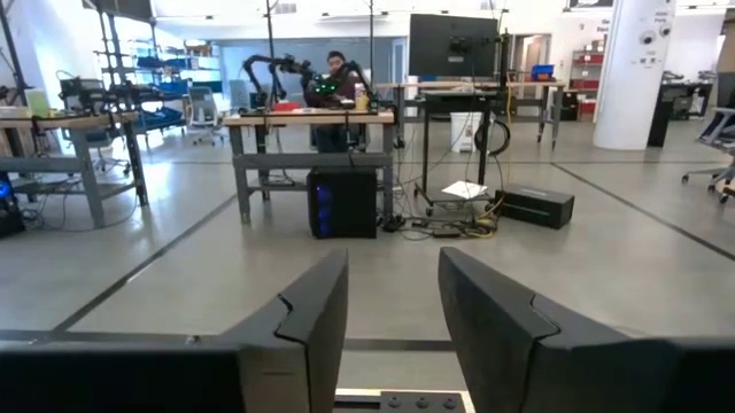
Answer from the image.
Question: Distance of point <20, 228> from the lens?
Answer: Looks like 2720 mm.

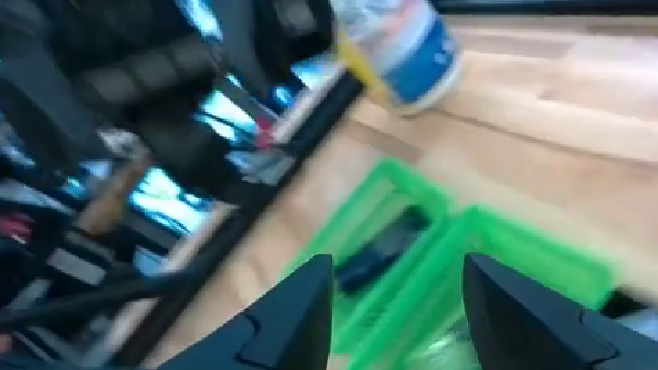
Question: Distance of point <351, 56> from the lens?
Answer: Looks like 476 mm.

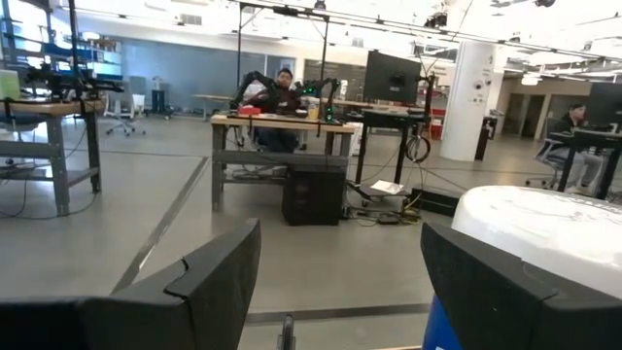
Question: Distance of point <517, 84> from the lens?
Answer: Looks like 5157 mm.

